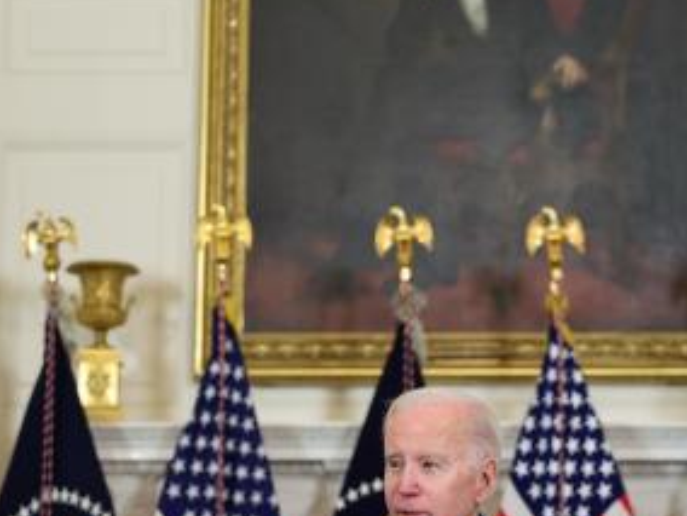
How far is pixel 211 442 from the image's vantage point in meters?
6.71

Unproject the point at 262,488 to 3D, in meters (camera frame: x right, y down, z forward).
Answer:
(-0.24, 0.67, 6.65)

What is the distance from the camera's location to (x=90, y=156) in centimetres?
735

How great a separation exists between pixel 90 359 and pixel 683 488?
1862 mm

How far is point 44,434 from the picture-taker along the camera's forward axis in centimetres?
673

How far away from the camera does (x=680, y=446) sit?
6826 mm

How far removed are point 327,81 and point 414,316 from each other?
0.94m

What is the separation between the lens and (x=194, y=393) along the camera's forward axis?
718cm

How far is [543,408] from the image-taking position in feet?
21.8

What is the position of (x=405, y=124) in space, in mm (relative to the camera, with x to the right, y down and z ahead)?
(199, -429, 7261)

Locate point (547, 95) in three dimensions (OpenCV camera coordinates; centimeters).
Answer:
(66, -52, 723)

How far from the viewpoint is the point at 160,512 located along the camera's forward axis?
666 centimetres

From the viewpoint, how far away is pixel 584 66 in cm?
724

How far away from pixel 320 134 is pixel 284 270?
1.49 ft

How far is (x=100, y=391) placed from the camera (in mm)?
6986

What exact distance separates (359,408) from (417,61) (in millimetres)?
1134

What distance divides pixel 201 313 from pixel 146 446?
496mm

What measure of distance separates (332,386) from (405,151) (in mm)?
789
